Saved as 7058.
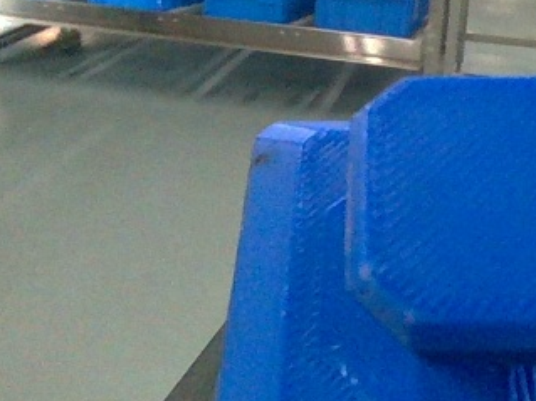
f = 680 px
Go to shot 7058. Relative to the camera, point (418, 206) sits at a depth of 61 mm.
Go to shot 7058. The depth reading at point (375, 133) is 64 mm.
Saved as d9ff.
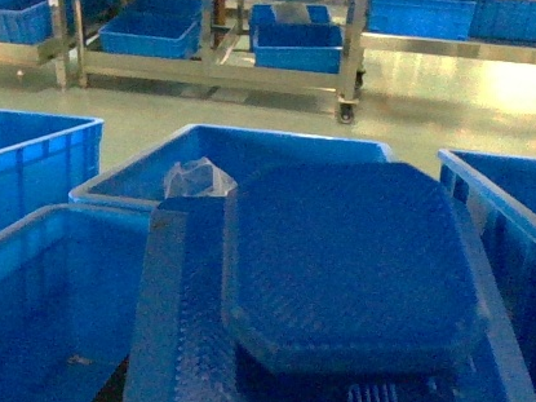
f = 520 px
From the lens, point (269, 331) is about 60 mm away.
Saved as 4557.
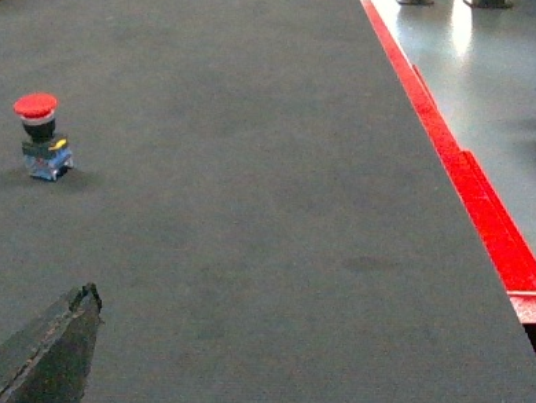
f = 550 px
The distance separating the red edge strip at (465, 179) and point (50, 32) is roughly 750 mm.
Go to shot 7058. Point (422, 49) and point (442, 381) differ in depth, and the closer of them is point (442, 381).
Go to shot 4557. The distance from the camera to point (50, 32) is 950 mm.
